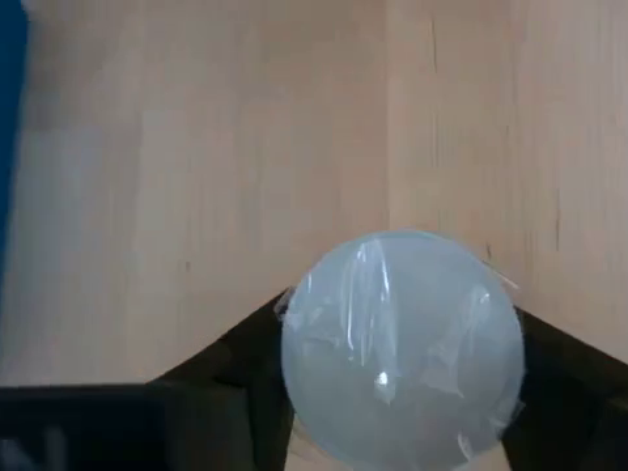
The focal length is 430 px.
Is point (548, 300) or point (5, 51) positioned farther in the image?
point (5, 51)

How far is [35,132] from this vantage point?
17.6 centimetres

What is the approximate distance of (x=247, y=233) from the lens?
15.6 centimetres

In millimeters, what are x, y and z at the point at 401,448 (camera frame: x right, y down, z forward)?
(15, 37, 72)

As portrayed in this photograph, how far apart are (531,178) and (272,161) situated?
9.4 centimetres

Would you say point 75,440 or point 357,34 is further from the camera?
point 357,34

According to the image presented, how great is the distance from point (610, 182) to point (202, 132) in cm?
15.0

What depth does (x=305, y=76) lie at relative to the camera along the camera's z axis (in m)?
0.164

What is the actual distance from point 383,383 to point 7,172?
0.165 meters

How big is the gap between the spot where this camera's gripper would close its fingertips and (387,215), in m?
0.050

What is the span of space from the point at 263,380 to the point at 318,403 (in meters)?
0.014

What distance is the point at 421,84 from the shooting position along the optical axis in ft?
0.514

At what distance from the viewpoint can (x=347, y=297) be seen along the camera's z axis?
0.079m

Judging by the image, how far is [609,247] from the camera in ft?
0.445

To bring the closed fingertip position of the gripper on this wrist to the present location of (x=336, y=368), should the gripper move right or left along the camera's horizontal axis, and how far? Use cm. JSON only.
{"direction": "left", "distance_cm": 1.7}

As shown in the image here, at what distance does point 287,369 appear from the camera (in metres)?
0.077

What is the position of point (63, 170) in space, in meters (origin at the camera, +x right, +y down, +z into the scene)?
(-0.095, -0.025, 0.171)

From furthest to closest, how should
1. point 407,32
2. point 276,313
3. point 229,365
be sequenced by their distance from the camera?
point 407,32, point 276,313, point 229,365

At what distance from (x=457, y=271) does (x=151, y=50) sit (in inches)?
6.15

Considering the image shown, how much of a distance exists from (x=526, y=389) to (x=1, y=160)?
0.611 feet

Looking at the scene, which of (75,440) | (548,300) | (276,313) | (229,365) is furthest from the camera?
(548,300)

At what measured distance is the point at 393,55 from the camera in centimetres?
16.0

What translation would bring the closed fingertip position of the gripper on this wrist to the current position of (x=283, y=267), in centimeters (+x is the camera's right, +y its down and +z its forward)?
(-3.2, -0.9, 4.4)

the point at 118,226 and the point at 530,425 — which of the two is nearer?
the point at 530,425

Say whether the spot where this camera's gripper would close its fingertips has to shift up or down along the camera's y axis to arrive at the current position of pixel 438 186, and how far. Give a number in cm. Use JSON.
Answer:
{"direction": "up", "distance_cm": 3.8}

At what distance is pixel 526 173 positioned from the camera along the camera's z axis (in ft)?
0.475

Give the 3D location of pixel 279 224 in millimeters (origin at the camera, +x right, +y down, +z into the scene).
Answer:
(-12, -4, 155)
